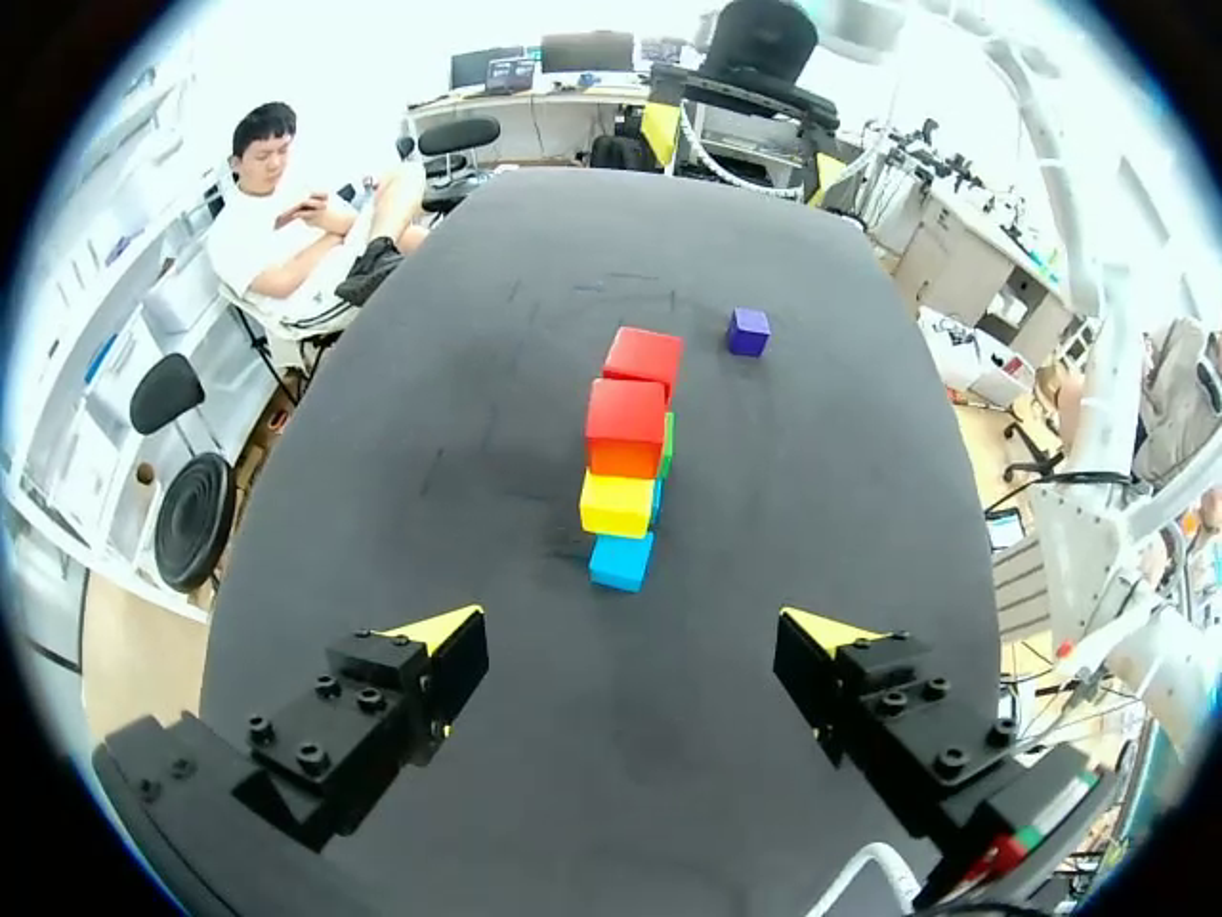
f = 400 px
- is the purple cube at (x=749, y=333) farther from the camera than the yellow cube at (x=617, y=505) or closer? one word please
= farther
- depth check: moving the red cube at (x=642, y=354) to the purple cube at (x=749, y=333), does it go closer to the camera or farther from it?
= farther
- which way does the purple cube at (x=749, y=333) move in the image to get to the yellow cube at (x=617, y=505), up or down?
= down
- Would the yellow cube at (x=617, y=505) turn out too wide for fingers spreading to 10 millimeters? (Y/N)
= Y
